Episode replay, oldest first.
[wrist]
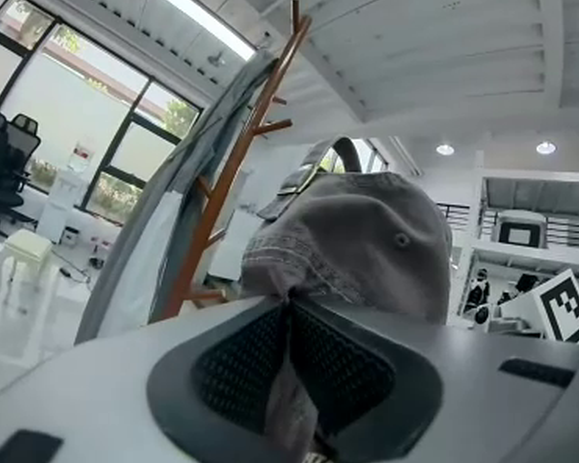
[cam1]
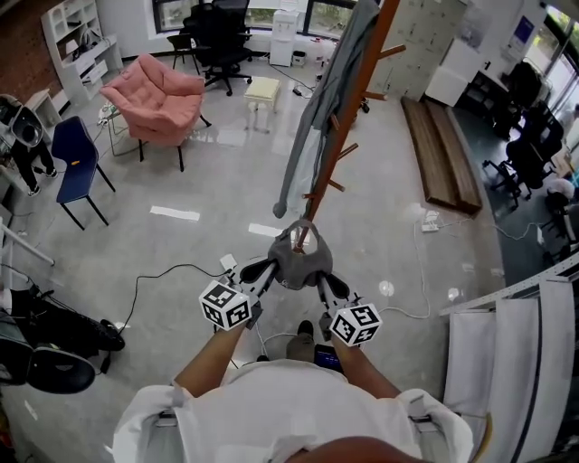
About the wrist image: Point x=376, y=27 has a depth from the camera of 1.4 metres.
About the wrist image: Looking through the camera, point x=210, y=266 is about 3.5 metres away.
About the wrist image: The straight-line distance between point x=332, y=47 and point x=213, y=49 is 1.6 metres.
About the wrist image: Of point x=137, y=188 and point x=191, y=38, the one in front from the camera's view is point x=191, y=38.
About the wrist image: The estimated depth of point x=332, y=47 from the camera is 1.8 metres.
